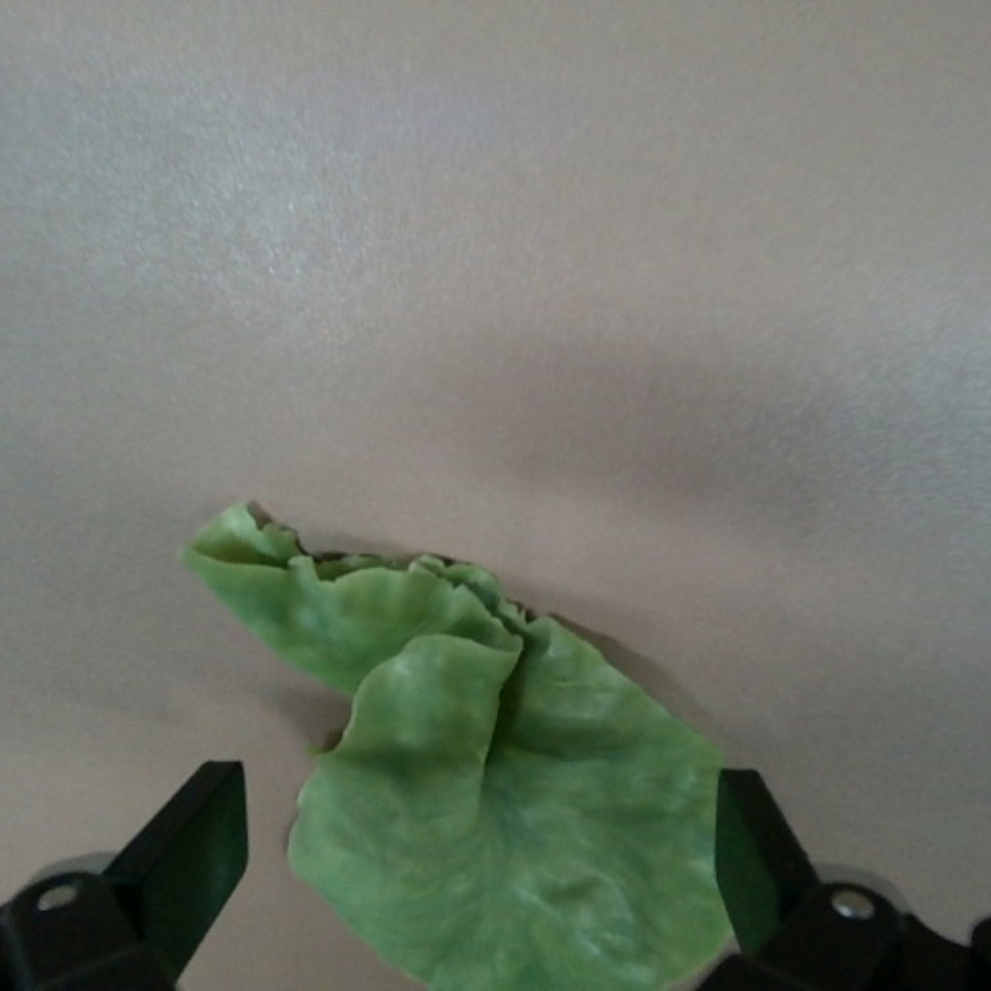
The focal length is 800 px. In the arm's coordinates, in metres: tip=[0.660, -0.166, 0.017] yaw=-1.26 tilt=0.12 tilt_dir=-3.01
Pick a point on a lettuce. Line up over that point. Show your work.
Lettuce: at (506, 824)
Going straight down, the gripper lands at: (485, 789)
Error right in the picture: about 0.004 m
Error up in the picture: about -0.016 m
Picture right, in the arm's axes = (cos(yaw), sin(yaw)) = (cos(-1.26), sin(-1.26)) = (0.306, -0.952)
Picture up, in the arm's axes = (-sin(yaw), cos(yaw)) = (0.952, 0.306)
Move = error right * picture right + error up * picture up = 0.004 * (0.306, -0.952) + (-0.016) * (0.952, 0.306) = (-0.014, -0.009) m
Target = tip + move = (0.660, -0.166) + (-0.014, -0.009) = (0.646, -0.175) m
Distance to move = sqrt((-0.014)^2 + (-0.009)^2) = 0.017 m
Lined up before moving (within 0.02 m)? 0.017 < 0.02, so yes
